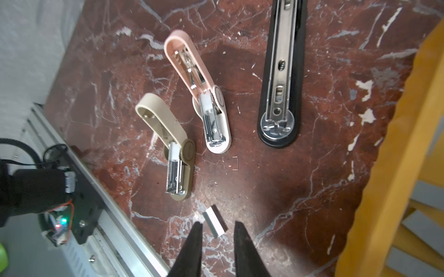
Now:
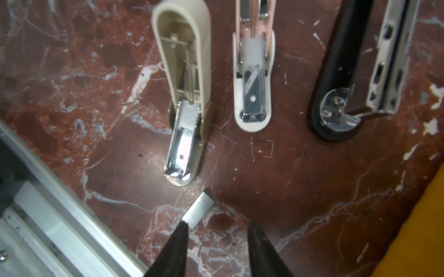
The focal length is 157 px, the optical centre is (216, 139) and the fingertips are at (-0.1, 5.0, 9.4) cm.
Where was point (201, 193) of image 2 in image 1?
[195, 204]
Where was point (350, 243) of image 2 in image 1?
[317, 235]
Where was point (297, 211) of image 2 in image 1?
[265, 210]
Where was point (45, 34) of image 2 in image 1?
[110, 121]
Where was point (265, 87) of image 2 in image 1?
[221, 121]
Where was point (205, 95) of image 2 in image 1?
[178, 137]
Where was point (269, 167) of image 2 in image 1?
[238, 177]
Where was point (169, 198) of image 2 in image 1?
[176, 211]
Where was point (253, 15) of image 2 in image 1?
[199, 83]
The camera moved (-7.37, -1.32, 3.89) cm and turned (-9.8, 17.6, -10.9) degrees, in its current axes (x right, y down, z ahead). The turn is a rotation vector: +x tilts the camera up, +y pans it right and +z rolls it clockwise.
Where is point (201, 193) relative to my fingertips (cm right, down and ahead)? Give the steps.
Same point in image 1: (195, 204)
Lens distortion: small
Corrected for the turn = (195, 204) rotated by (9.8, -17.6, 10.9) degrees = (134, 169)
Shift in x = 134 - 201 = -67 px
Pixels from centre = 134 - 216 = -82 px
Depth = (focal length * move right - pixels from centre * move ahead) / shift = (157 * (-7.37) - (-82) * 3.89) / (-67) = (-1157.09 - (-318.98)) / (-67) = -838.11 / (-67) = 12.5 cm
Right of the camera: about -1.2 cm
Down from the camera: about 4.1 cm
Offset = (right, down, depth) - fingertips = (-1.2, 4.1, 12.5) - (-0.1, 5.0, 9.4) = (-1.1, -0.9, 3.1) cm
Is that point where the fingertips would close? no
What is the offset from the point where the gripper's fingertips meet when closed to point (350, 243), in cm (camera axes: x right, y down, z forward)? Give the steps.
Same point in image 1: (317, 235)
Lens distortion: small
Corrected for the turn = (317, 235) rotated by (9.8, -17.6, 10.9) degrees = (240, 203)
Shift in x = 240 - 350 = -110 px
Pixels from centre = 240 - 216 = 24 px
Depth = (focal length * move right - pixels from centre * move ahead) / shift = (157 * (-7.37) - 24 * 3.89) / (-110) = (-1157.09 - 93.36) / (-110) = -1250.45 / (-110) = 11.4 cm
Right of the camera: about 9.8 cm
Down from the camera: about 7.1 cm
Offset = (right, down, depth) - fingertips = (9.8, 7.1, 11.4) - (-0.1, 5.0, 9.4) = (9.9, 2.1, 2.0) cm
Is that point where the fingertips would close? no
